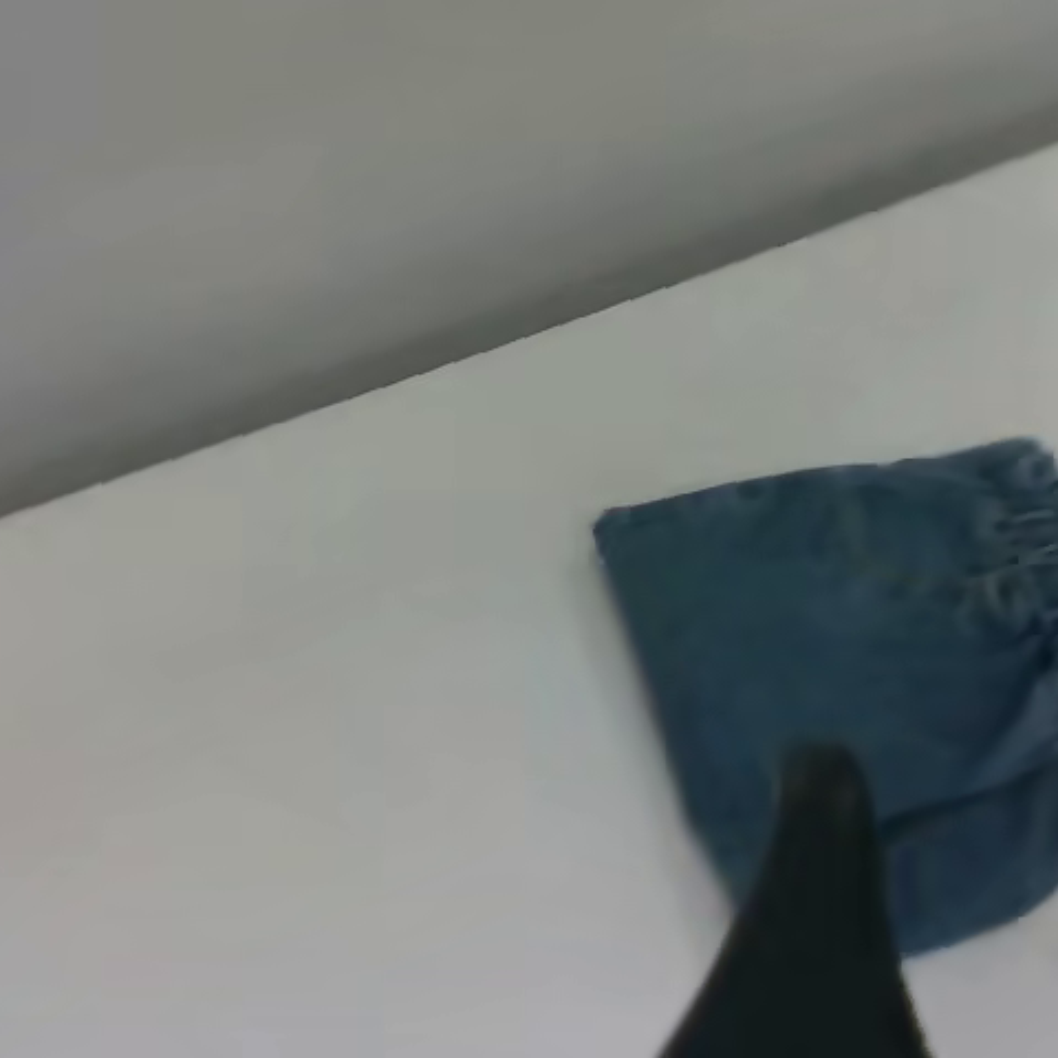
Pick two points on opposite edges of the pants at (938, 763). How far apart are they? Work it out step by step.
Actual span ~ 23.4 cm
Opposite edges: (876, 466), (975, 934)
Span in pixels = sqrt((975 - 876)**2 + (934 - 466)**2) = 478 px
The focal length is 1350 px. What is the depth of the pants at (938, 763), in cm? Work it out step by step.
Distance from the camera = focal length * actual span / span in pixels = 1350 * 23.4 / 478 = 66.1 cm
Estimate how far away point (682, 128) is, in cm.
81.3
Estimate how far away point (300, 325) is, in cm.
78.7
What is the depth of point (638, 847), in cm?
63.6
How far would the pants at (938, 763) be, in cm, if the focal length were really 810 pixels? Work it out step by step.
Distance from the camera = focal length * actual span / span in pixels = 810 * 23.4 / 478 = 39.7 cm
